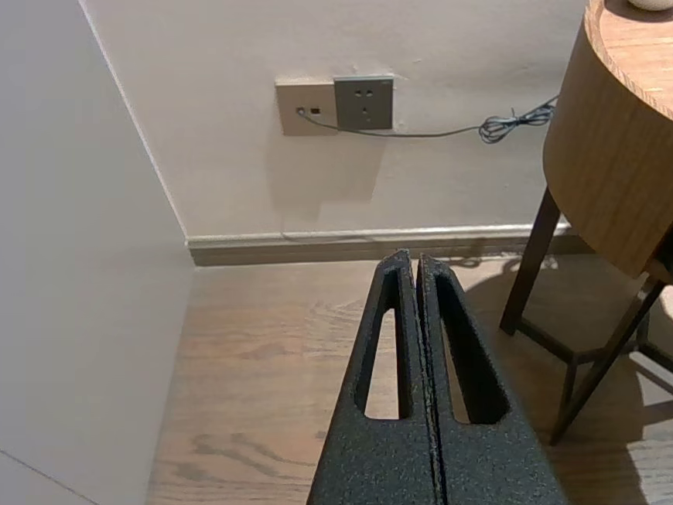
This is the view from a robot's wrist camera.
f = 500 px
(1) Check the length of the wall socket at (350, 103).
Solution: 17.5 cm
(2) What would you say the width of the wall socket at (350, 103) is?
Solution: 7.1 cm
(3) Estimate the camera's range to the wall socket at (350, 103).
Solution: 75.9 cm
